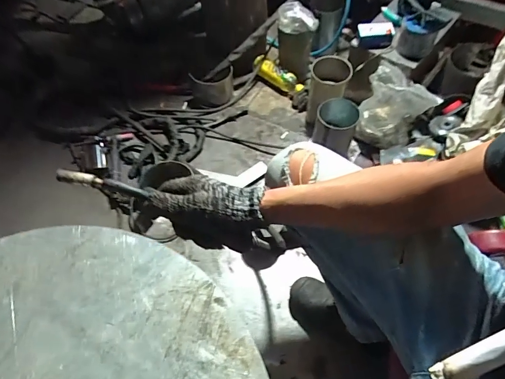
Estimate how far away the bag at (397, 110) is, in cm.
100.2
